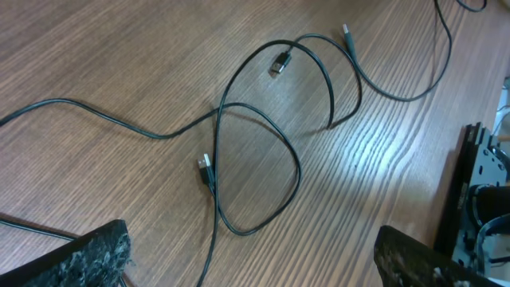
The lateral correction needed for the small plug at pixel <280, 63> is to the right.
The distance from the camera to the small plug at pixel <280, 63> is 31.8cm.
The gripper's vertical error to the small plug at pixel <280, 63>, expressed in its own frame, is 2.2cm up.
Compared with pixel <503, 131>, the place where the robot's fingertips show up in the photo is lower.
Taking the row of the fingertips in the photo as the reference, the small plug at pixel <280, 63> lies above it.
